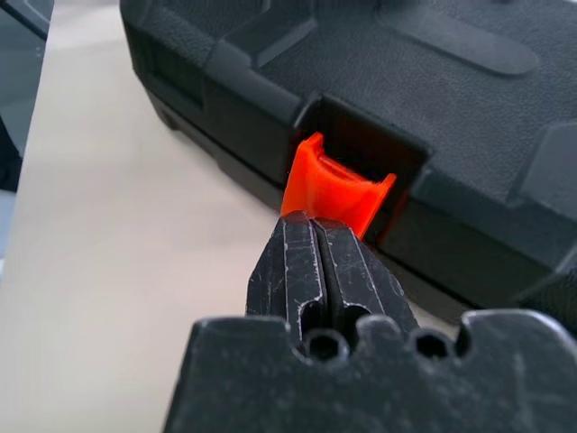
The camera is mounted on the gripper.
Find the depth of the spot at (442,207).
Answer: The spot at (442,207) appears at a camera distance of 9.5 centimetres.
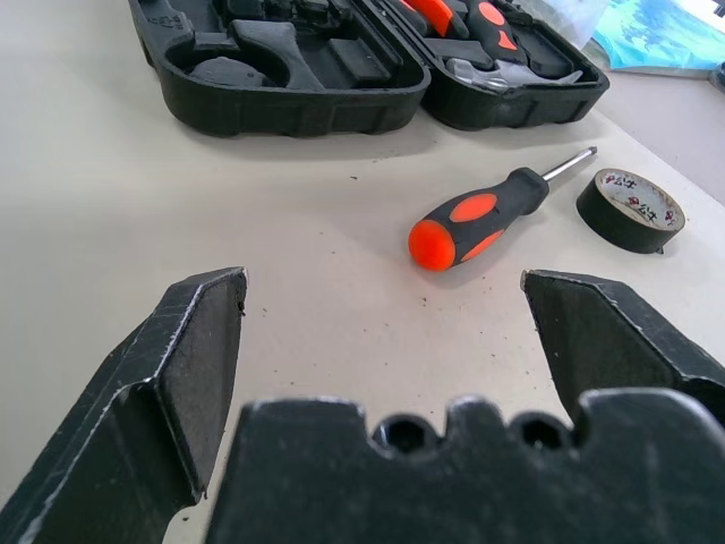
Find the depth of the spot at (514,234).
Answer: The spot at (514,234) appears at a camera distance of 22.3 centimetres.
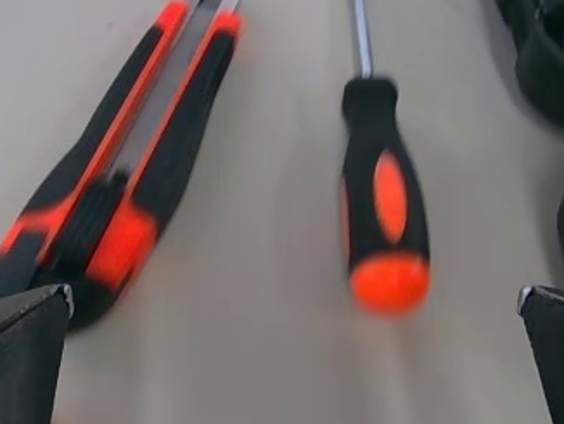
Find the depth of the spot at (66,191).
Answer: The spot at (66,191) appears at a camera distance of 19.8 centimetres.
